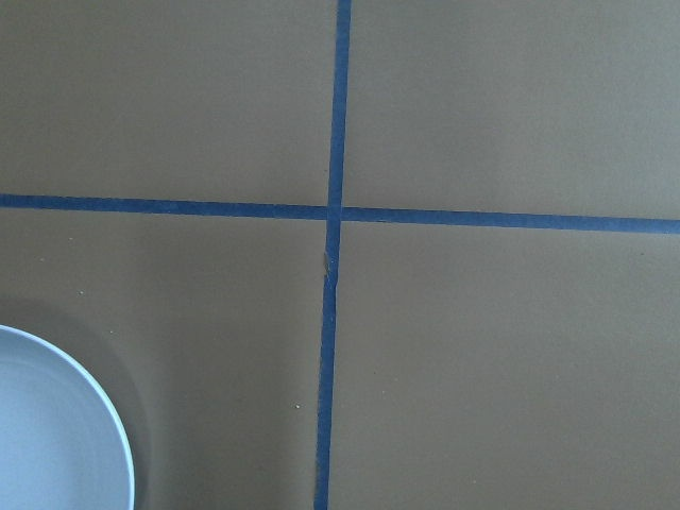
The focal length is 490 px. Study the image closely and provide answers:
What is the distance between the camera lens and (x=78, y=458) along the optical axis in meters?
0.357

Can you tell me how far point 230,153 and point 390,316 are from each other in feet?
0.556

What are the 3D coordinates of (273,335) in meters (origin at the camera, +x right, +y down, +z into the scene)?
(-0.050, 0.060, 0.363)

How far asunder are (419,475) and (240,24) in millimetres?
359

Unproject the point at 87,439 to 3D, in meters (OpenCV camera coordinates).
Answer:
(-0.184, 0.135, 0.356)

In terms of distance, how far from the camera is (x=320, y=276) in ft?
1.192

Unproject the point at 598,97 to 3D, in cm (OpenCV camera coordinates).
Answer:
(19.1, -11.6, 36.5)

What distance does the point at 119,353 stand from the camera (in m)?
0.363

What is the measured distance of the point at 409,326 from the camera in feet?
1.187

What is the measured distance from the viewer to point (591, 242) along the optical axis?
1.188 ft

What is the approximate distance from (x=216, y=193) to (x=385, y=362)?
17.7cm

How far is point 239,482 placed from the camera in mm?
360

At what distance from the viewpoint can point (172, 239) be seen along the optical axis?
365mm

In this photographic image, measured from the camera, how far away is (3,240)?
36.5 cm

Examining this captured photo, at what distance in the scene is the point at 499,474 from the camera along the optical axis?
1.177 ft

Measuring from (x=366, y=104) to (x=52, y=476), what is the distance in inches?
14.08

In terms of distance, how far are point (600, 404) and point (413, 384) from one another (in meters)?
0.138

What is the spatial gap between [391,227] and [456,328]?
0.290 ft
